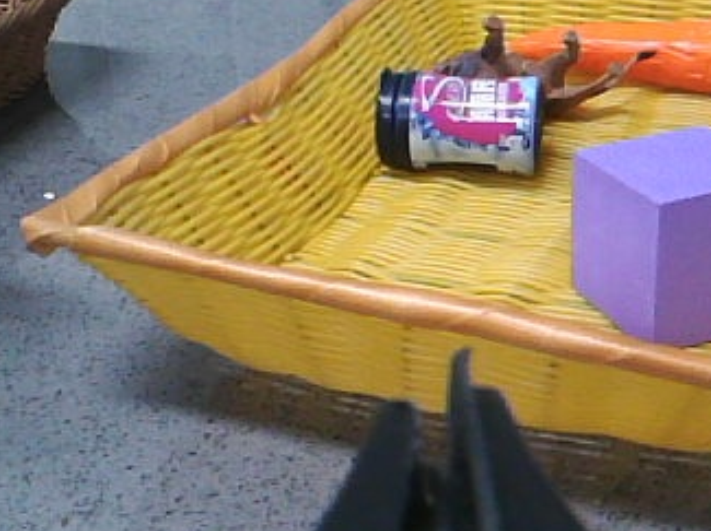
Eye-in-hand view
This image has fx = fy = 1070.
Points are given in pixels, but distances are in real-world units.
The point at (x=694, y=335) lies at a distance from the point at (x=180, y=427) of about 0.190 metres.
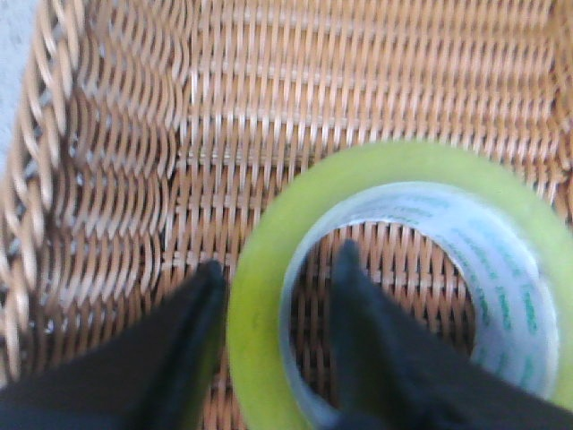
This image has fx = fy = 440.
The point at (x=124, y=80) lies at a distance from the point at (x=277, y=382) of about 0.118 metres.
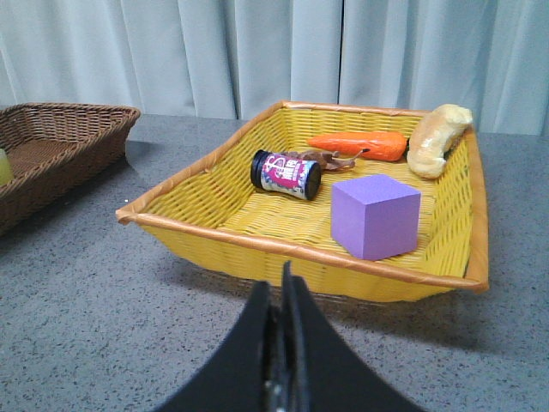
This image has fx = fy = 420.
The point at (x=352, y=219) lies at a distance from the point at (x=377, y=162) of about 0.244 metres.
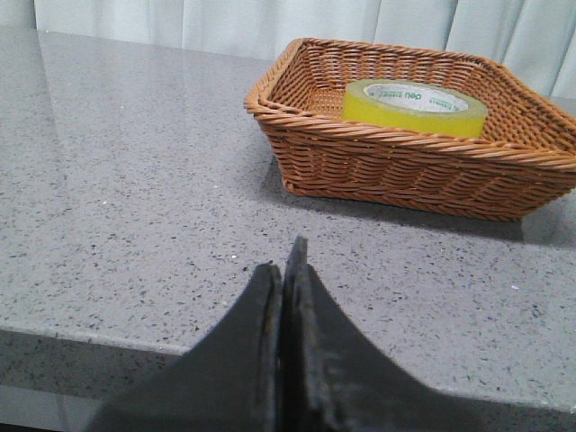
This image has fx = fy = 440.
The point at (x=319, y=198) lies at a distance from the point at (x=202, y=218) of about 0.088 metres.
